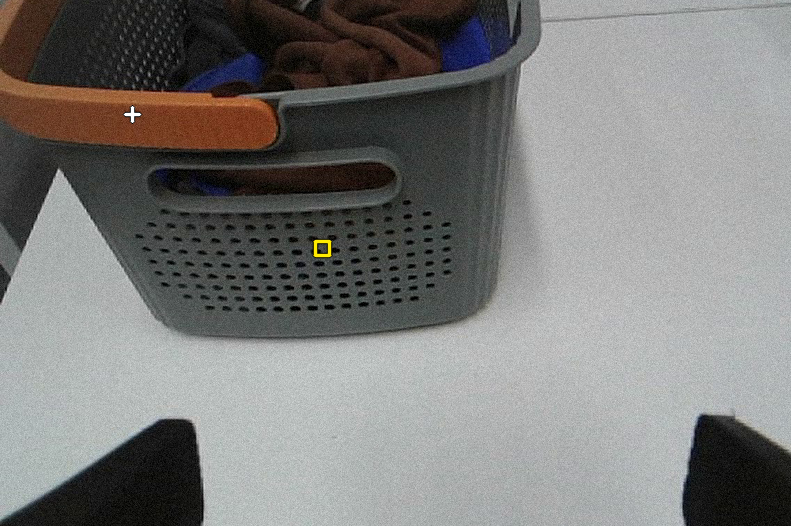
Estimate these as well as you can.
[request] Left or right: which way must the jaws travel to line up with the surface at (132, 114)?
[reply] left
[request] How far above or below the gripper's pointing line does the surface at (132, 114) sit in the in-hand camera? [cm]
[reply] up 4 cm
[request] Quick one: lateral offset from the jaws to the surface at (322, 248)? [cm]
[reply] left 6 cm
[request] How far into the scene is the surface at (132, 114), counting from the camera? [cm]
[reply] 30 cm
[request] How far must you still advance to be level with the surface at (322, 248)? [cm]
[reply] 25 cm
